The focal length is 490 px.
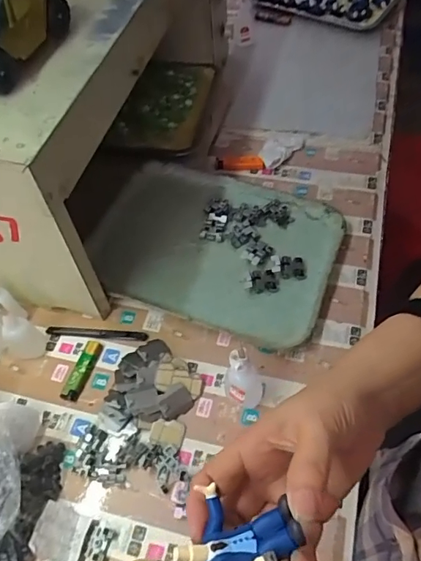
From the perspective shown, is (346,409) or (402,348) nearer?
(346,409)

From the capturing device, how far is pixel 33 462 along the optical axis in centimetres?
53.0

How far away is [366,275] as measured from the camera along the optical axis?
66.9cm

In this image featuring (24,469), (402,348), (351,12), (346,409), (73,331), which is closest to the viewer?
(346,409)

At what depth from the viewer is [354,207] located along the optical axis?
73.9 cm

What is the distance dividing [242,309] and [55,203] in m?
0.28

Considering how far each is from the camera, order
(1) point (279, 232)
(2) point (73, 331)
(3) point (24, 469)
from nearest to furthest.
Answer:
(3) point (24, 469), (2) point (73, 331), (1) point (279, 232)

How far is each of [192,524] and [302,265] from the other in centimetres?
45.7

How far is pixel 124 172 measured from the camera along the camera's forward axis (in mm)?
754

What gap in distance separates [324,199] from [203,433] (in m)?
0.41

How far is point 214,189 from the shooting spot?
0.75m

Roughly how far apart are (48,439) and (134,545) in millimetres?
152

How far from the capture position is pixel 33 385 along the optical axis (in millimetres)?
611

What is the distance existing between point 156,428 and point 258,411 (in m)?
0.12

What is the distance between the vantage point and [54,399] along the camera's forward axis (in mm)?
592

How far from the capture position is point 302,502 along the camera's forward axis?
0.788 ft

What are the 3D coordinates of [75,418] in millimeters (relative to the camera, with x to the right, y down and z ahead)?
(-160, 162, 576)

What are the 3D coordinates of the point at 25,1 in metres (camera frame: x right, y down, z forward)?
(-0.188, -0.284, 0.492)

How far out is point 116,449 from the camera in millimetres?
548

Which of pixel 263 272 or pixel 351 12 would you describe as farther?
pixel 351 12

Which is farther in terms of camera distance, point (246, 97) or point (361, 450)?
point (246, 97)

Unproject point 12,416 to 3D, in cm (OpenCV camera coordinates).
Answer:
(-22.2, 15.3, 54.9)

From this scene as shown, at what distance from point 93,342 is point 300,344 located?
261mm
